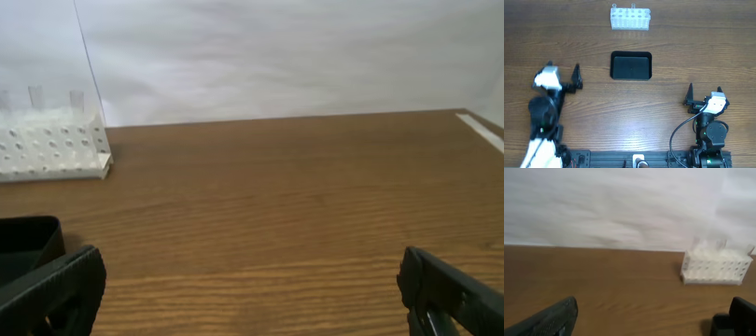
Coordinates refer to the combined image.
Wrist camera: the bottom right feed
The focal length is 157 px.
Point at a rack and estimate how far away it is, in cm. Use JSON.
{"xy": [716, 266], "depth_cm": 44.2}
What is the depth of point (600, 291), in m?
0.397
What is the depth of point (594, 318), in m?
0.326
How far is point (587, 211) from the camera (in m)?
0.525
